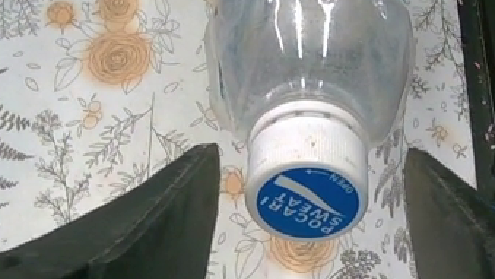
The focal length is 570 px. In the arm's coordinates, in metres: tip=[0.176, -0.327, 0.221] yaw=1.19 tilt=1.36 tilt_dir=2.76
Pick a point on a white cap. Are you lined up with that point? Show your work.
White cap: pixel (307, 148)
Where the gripper would land if it went straight down: (311, 160)
Gap right in the image ≈ -0.001 m
Gap up in the image ≈ -0.004 m
Image right, in the arm's axes = (cos(yaw), sin(yaw)) = (cos(1.19), sin(1.19)) = (0.372, 0.928)
Image up, in the arm's axes = (-sin(yaw), cos(yaw)) = (-0.928, 0.372)
Move = gap right × image right + gap up × image up = -0.001 × (0.372, 0.928) + (-0.004) × (-0.928, 0.372) = (0.003, -0.002) m
Goal = tip + move = (0.176, -0.327) + (0.003, -0.002) = (0.179, -0.329) m
Distance to move = √(0.003² + (-0.002)²) = 0.004 m
Lined up (within 0.02 m)? 0.004 < 0.02, so yes
